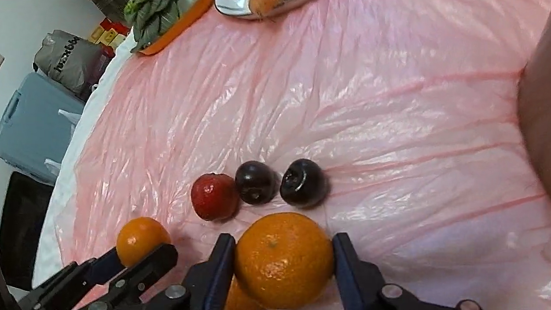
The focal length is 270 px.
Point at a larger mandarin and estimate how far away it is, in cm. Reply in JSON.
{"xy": [284, 260], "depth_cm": 9.9}
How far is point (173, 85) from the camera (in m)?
0.26
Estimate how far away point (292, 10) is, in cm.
24.6
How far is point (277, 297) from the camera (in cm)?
9.7
